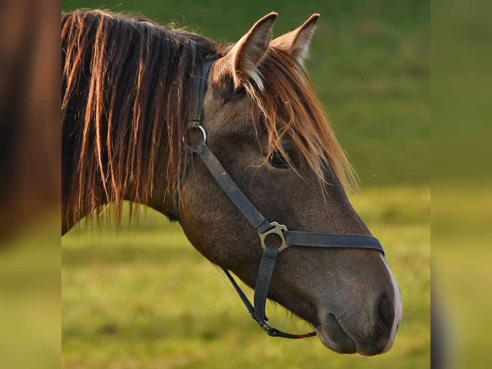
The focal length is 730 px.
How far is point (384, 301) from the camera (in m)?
1.19
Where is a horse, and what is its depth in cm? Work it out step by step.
Position in the image: (248, 150)
Endpoints: (61, 17), (401, 317)
Span in pixels = sqrt((401 - 61)^2 + (317 - 17)^2) = 453 px
True span: about 77.7 cm
Distance = focal length * true span / span in pixels = 730 * 77.7 / 453 = 125.2 cm
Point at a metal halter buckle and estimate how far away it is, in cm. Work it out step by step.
Position in the image: (276, 231)
Endpoints: (260, 239), (286, 231)
Span in pixels = sqrt((286 - 260)^2 + (239 - 231)^2) = 27 px
True span: about 4.7 cm
Distance = focal length * true span / span in pixels = 730 * 4.7 / 27 = 127.1 cm
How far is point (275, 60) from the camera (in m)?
1.29
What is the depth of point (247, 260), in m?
1.26
